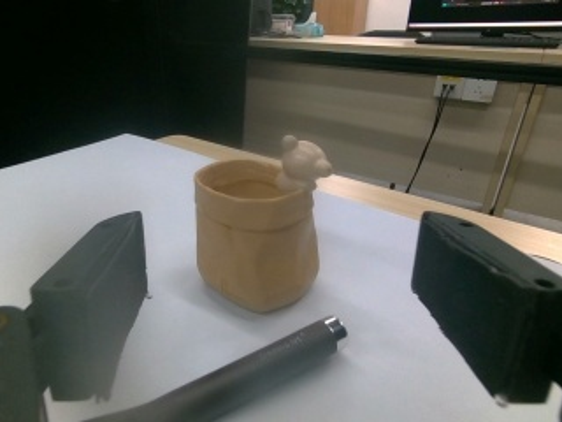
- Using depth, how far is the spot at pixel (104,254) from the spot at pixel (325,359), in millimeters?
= 171
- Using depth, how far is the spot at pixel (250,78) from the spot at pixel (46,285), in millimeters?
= 1775
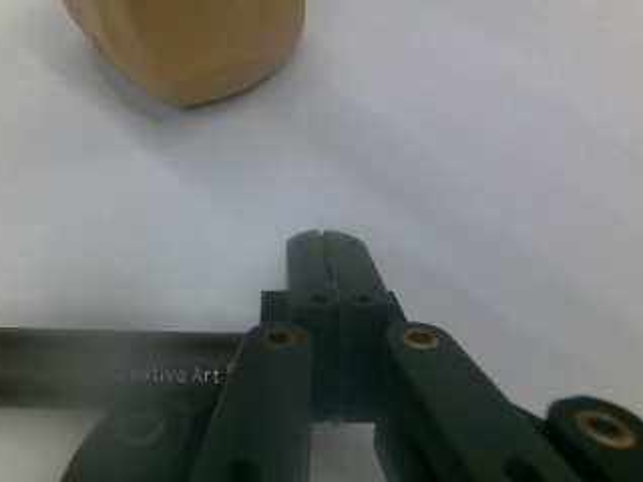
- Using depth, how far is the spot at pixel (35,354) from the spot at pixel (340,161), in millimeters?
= 98
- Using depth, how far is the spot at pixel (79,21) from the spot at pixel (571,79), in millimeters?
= 168
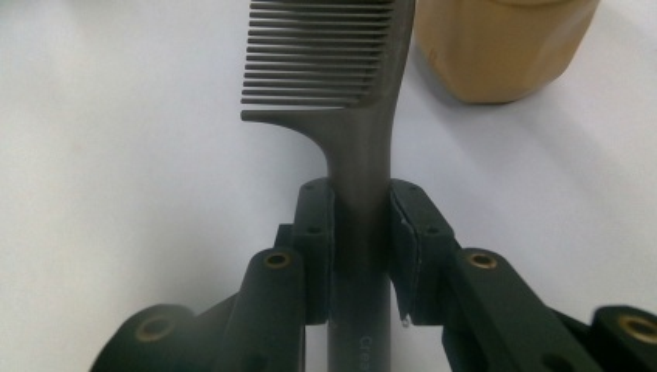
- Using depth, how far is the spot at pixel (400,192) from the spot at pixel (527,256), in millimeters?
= 97
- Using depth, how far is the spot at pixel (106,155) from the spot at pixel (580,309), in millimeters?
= 248
